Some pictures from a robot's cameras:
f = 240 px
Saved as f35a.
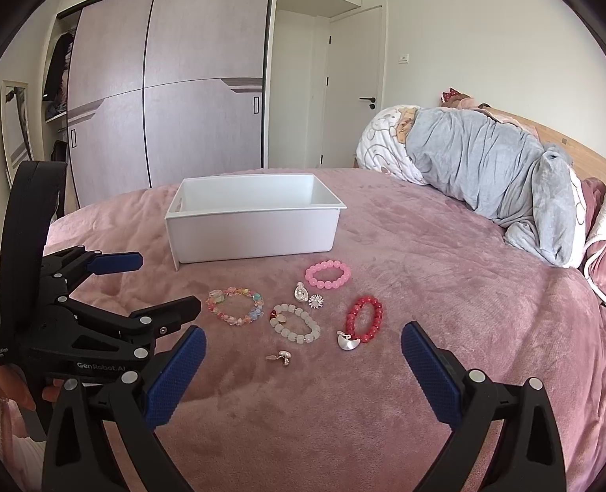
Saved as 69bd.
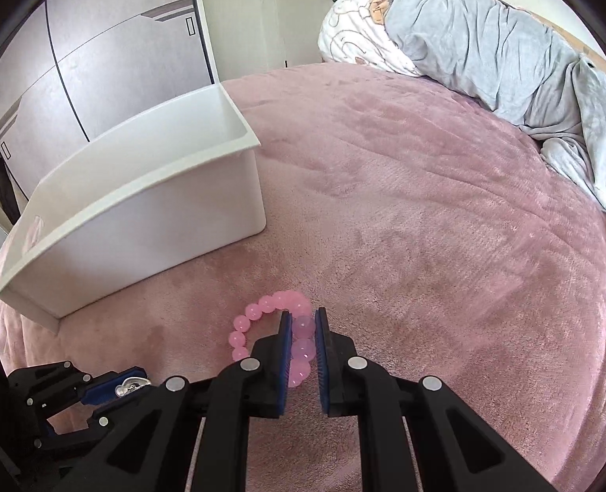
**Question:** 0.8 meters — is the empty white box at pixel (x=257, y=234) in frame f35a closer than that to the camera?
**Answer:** yes

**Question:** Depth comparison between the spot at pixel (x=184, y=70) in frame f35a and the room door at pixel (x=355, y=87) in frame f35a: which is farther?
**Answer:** room door at pixel (x=355, y=87) in frame f35a

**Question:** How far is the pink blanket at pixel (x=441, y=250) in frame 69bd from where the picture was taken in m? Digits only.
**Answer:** 0.184

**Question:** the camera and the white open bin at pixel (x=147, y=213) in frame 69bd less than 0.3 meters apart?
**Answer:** yes

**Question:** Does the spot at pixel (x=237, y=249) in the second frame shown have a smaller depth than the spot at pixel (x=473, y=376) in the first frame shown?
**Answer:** no

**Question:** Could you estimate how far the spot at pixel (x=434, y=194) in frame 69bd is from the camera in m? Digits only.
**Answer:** 0.233

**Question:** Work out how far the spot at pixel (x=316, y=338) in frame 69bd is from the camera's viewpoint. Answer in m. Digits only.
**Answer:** 0.099

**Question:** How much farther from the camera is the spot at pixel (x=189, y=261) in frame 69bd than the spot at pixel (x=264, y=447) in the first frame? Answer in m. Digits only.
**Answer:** 0.059

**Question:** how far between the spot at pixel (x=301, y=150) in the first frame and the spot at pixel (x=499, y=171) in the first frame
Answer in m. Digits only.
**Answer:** 2.268

